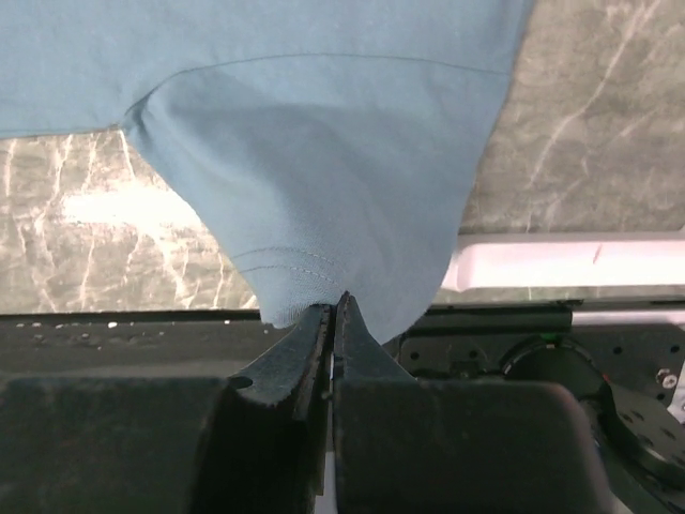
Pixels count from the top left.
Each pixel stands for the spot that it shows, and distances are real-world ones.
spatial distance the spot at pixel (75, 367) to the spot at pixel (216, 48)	0.239 metres
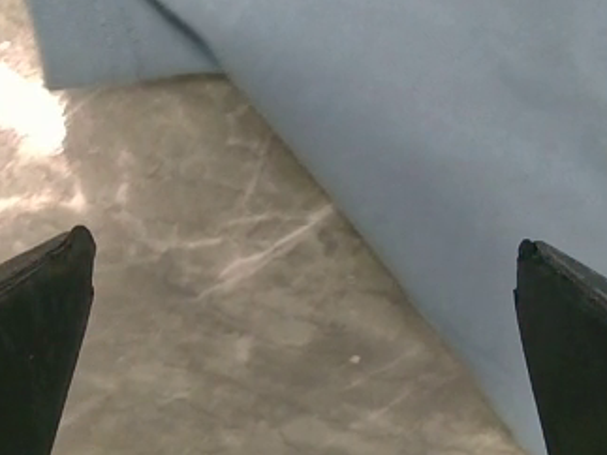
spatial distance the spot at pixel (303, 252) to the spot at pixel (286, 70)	0.053 metres
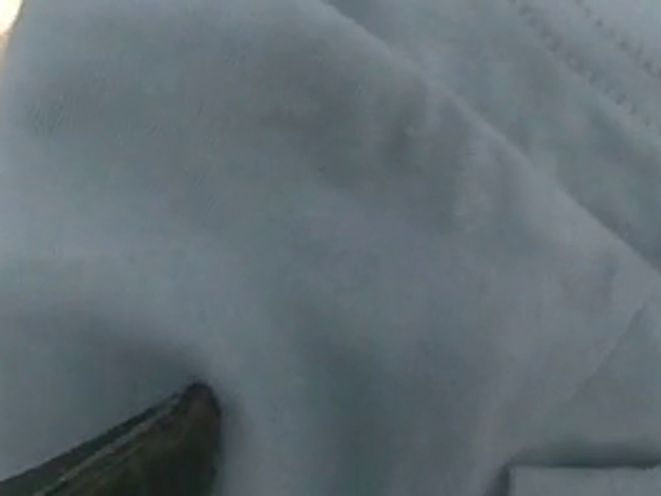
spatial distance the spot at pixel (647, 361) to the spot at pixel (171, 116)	0.089 metres
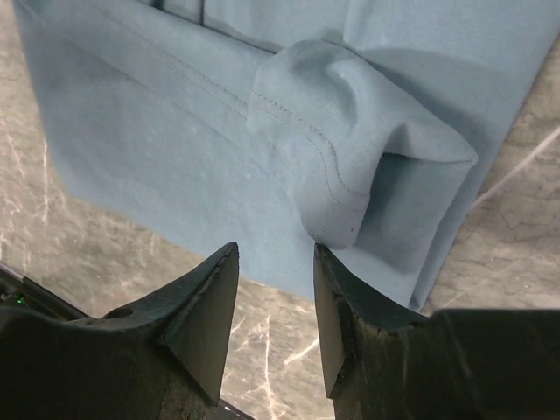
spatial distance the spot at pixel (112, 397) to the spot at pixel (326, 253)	0.087 metres
